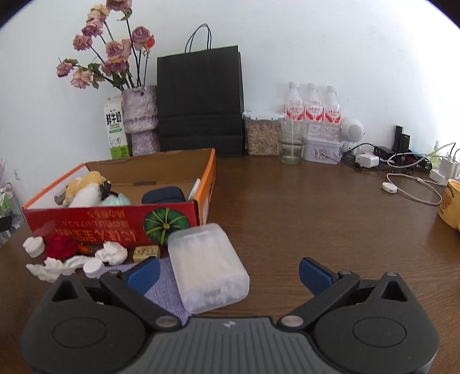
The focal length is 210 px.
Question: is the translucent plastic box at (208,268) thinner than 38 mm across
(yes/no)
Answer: No.

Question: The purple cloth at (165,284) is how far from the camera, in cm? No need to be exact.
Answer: Approximately 20 cm.

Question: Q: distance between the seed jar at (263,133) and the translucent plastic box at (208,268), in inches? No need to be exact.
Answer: Approximately 19 in.

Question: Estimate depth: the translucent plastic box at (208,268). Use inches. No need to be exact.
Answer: Approximately 7 in.

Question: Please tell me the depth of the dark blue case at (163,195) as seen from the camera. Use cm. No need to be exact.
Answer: Approximately 34 cm.

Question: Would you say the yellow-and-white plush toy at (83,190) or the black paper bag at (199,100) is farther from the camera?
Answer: The black paper bag.

